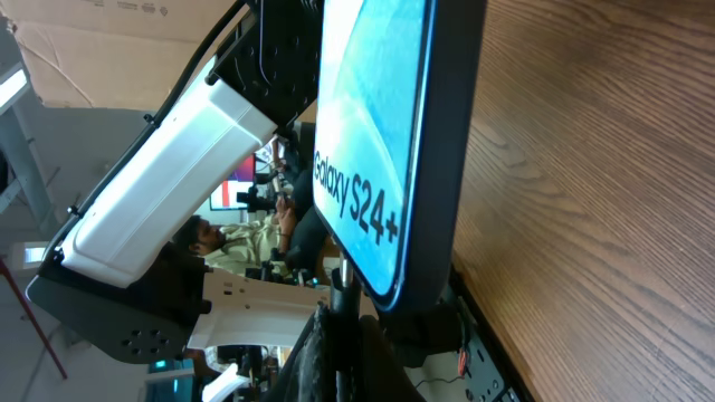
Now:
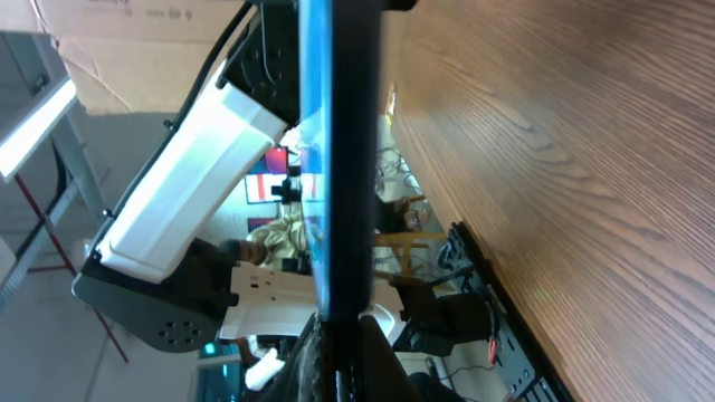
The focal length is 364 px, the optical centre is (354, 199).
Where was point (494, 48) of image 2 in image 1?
hidden
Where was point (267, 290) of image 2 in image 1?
[241, 298]
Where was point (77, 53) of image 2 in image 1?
[37, 40]
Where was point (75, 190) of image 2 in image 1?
[18, 189]
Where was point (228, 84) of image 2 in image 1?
[219, 80]
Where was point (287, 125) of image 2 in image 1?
[277, 126]
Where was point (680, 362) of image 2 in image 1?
[641, 370]
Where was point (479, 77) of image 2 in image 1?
hidden
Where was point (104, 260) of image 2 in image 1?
[66, 262]
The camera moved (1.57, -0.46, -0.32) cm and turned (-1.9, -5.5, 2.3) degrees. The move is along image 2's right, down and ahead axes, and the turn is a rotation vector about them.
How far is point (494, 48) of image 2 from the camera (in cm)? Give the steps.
Same point in image 1: hidden, so can't triangulate
Depth ≈ 48.2 cm
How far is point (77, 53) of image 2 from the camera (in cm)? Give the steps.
Same point in image 1: (37, 40)
Lens distortion: small
With the camera's turn undone = (37, 40) rotated by (1.9, 5.5, -2.3) degrees = (84, 49)
Parallax in x = 84 - 77 = 7 px, too small to triangulate
Depth ≈ 72.9 cm
